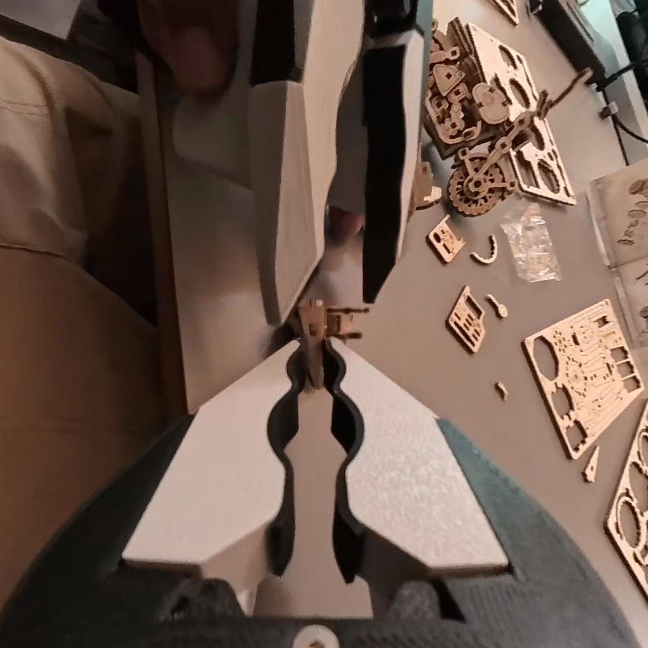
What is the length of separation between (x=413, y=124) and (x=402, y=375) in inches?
4.44

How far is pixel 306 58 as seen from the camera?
10.5 cm

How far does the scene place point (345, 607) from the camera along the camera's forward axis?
0.482ft

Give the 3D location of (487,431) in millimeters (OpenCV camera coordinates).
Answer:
(97, 66, 231)

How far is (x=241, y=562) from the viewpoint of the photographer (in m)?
0.062

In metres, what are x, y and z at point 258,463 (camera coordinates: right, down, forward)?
(-0.013, 0.029, 0.078)

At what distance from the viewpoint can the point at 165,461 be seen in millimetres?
78

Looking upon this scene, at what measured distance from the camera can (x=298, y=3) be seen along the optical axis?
0.101m

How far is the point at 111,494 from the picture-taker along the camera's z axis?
0.070 m

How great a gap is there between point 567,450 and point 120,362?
29.1cm

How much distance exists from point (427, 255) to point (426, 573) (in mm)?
217

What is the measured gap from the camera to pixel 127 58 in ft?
3.161

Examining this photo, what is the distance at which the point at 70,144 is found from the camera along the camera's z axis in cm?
25.8

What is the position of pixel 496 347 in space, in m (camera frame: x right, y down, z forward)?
(0.114, 0.018, 0.264)

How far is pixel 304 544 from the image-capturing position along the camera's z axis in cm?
14.7
